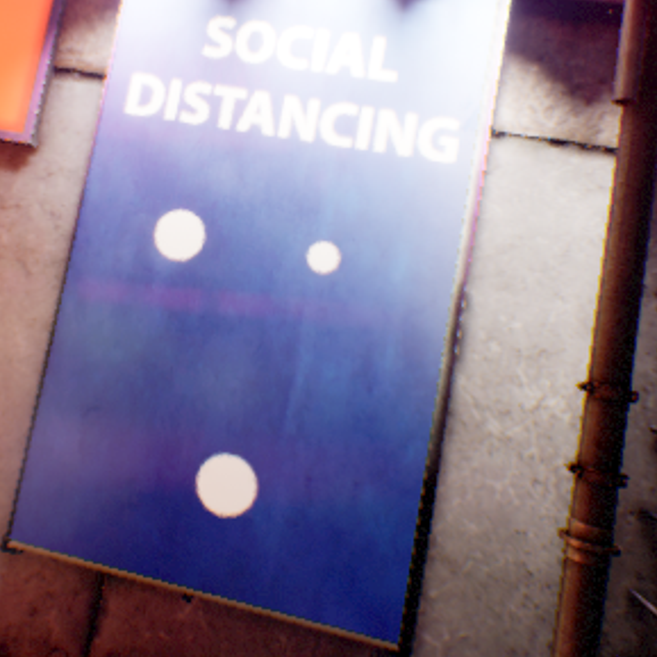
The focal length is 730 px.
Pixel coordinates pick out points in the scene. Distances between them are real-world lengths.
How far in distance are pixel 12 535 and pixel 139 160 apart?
107 inches

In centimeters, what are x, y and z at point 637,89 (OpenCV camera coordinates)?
(164, -132, 413)

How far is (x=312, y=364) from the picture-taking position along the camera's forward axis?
16.4ft

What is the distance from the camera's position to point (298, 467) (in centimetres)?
500

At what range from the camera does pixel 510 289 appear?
18.7ft

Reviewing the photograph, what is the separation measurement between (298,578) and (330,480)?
64 centimetres

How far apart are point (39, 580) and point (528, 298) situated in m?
4.24

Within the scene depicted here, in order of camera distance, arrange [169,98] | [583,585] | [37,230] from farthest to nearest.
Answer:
[37,230] → [169,98] → [583,585]

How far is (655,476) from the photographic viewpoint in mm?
5728

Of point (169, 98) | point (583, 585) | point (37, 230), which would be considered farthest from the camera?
point (37, 230)

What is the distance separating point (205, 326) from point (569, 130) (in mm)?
3075

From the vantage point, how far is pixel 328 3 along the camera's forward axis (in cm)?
494

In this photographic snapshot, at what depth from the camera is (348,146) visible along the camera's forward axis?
16.3ft

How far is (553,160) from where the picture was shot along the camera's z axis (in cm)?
567

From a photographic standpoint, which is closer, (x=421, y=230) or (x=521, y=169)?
(x=421, y=230)

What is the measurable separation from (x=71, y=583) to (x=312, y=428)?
2.33 m

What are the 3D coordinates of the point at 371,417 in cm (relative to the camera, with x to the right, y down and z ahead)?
(24, 54, 501)

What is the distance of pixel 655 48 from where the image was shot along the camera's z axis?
4.21 metres

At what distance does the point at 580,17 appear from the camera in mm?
5626

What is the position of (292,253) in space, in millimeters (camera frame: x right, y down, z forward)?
(-266, -529, 4971)

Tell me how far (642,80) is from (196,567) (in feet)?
13.1

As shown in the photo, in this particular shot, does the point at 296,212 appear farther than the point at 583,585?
Yes
